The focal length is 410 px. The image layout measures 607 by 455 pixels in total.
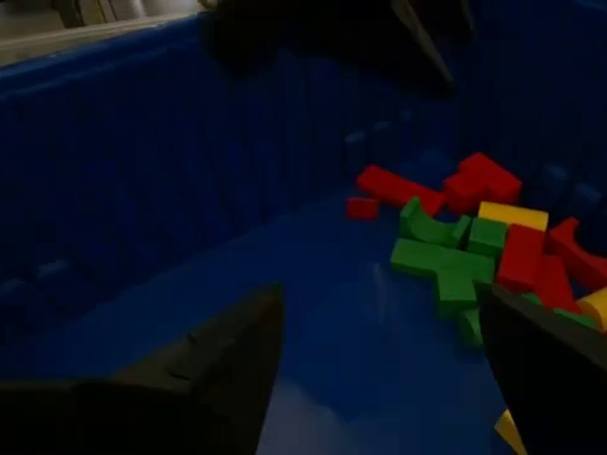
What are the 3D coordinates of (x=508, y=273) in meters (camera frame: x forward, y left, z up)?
(0.321, -0.169, -0.038)

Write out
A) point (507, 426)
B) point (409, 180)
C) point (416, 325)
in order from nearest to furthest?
point (507, 426)
point (416, 325)
point (409, 180)

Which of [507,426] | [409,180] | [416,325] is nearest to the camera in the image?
[507,426]

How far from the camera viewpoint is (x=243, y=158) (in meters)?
0.355

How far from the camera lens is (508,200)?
1.254ft

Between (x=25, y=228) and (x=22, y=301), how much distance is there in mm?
72

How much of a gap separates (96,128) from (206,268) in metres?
0.157

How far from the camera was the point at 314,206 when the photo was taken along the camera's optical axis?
42.9cm

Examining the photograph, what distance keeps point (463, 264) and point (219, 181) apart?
0.734 feet

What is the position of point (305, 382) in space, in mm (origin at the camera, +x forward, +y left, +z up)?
(313, -2, -119)

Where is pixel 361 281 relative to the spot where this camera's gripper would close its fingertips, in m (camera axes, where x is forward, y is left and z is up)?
(0.259, -0.031, -0.030)

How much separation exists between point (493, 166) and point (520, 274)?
0.424ft

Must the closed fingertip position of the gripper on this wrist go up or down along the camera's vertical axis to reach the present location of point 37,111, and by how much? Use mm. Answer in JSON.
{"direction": "up", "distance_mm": 89}

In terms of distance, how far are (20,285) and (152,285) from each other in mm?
96

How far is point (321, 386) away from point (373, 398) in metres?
0.040

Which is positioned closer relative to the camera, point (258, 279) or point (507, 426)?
point (507, 426)

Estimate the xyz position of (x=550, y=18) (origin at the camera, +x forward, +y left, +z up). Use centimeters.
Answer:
(29.2, -18.8, 16.0)

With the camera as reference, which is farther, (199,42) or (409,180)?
(409,180)

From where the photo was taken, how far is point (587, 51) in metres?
0.278

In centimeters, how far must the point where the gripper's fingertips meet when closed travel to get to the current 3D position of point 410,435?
21.7

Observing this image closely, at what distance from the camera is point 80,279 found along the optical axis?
0.354 m

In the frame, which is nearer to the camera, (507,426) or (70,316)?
(507,426)

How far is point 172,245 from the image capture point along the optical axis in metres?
0.378

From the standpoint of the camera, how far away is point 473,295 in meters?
0.312

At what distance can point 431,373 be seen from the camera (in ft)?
0.994

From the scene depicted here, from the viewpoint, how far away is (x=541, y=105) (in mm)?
331

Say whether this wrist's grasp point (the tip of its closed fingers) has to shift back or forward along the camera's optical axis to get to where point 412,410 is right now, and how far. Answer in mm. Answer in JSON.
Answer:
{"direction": "forward", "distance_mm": 179}
